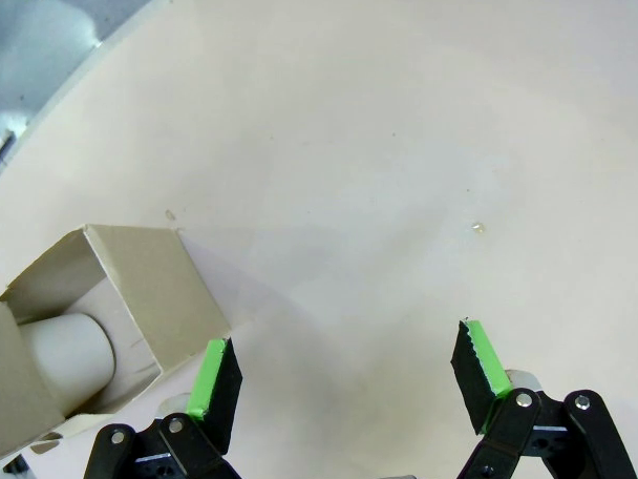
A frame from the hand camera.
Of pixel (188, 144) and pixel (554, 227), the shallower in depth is pixel (554, 227).
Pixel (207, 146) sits 257 millimetres from the camera.
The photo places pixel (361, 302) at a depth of 234 millimetres.
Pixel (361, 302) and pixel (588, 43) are 270 millimetres apart.
